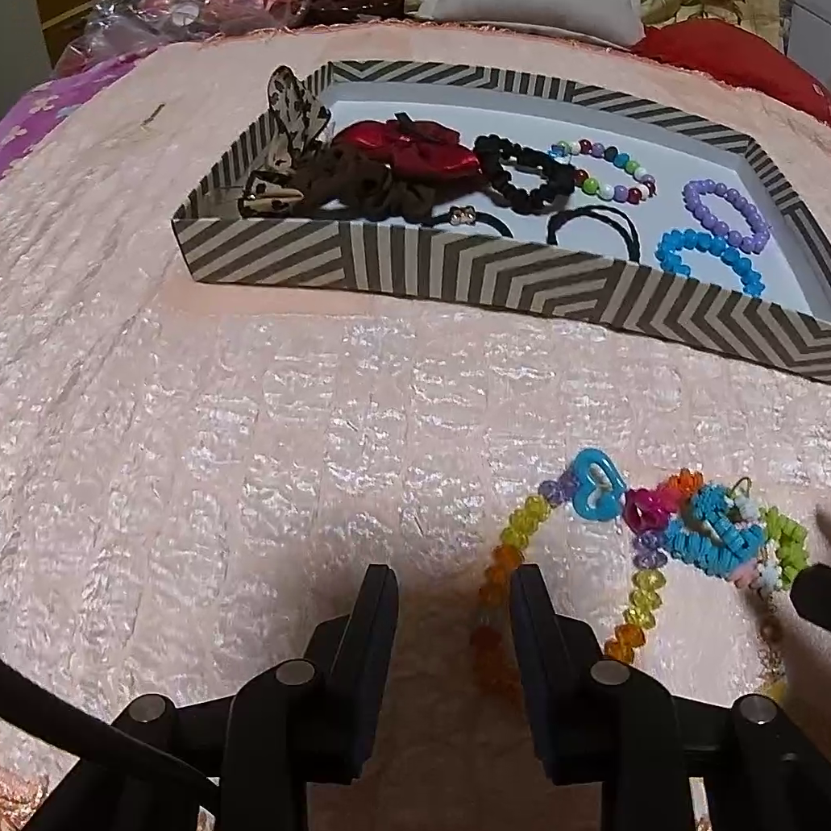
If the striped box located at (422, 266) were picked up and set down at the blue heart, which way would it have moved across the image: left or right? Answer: Right
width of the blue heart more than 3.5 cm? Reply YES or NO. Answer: NO
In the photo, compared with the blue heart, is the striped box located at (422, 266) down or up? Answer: Up
